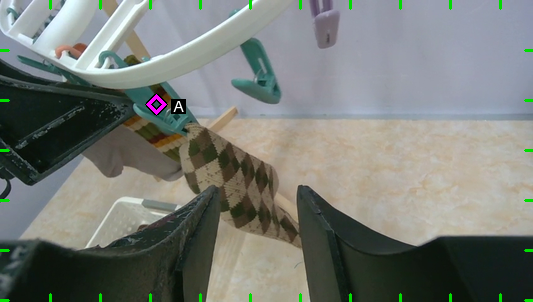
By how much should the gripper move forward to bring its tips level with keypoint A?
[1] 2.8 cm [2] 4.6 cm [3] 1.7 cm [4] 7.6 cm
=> [4] 7.6 cm
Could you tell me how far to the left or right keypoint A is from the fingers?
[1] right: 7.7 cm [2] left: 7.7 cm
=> [2] left: 7.7 cm
